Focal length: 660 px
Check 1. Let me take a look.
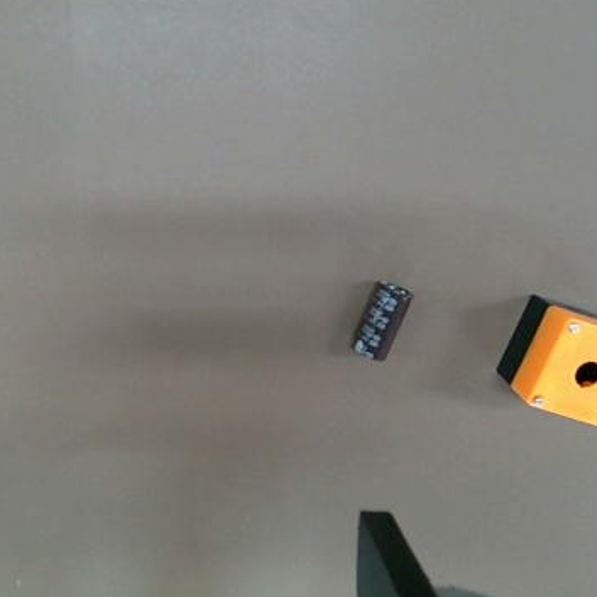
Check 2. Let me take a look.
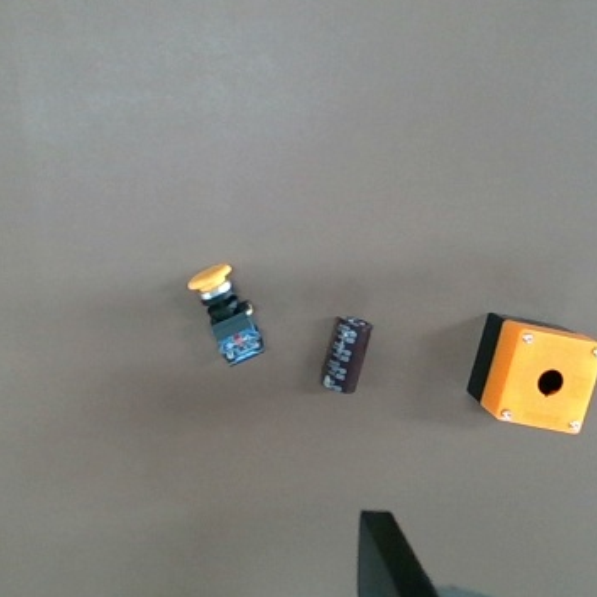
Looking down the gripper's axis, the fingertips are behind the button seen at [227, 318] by 38 centimetres.
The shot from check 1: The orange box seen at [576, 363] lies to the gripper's right.
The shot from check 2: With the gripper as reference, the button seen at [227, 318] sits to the right.
